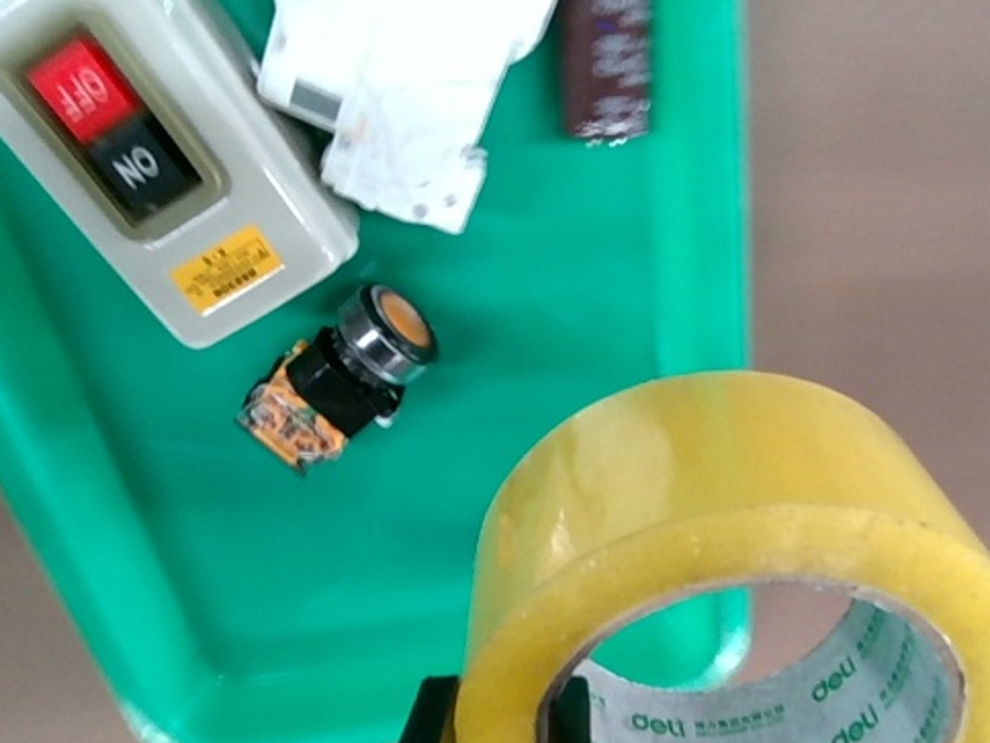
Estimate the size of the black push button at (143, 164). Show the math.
Real size ≈ 2.2 cm
Endpoints: (108, 189), (174, 143)
Size in the image = √((174 − 108)² + (189 − 143)²) = 80 px
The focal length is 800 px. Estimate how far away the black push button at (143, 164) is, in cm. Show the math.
Distance from the camera = focal length × real size / size in the image = 800 × 2.2 / 80 = 22.0 cm
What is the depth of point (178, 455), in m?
0.302
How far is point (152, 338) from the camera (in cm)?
27.9
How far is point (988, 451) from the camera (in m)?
0.334
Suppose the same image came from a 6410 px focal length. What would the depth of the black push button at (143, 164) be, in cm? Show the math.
Distance from the camera = focal length × real size / size in the image = 6410 × 2.2 / 80 = 176.3 cm
